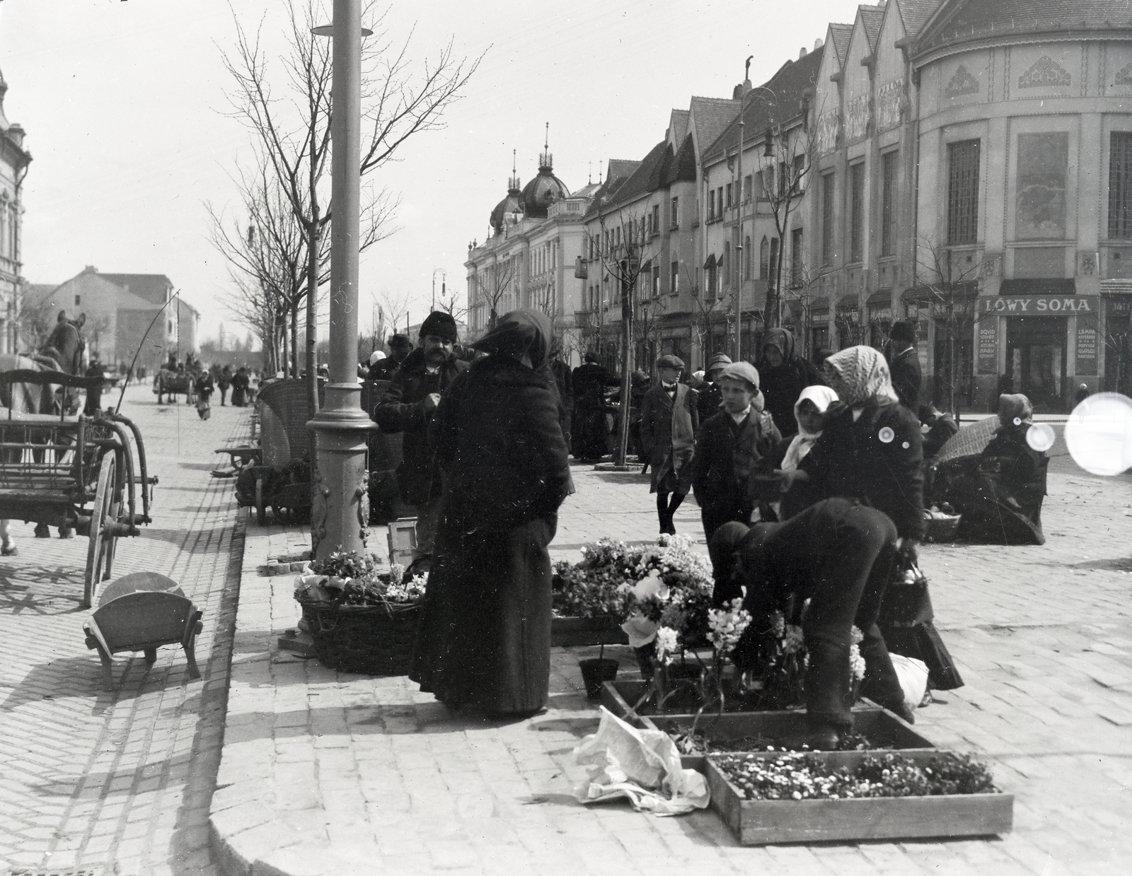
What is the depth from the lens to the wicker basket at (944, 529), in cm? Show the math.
Opposite edges: (924, 522), (959, 522)
Actual span across the line of sight ≈ 32.2 cm
Span in the image = 959 − 924 = 35 px
Focal length ≈ 1280 px
Distance = focal length × actual span / span in the image = 1280 × 32.2 / 35 = 1177.6 cm
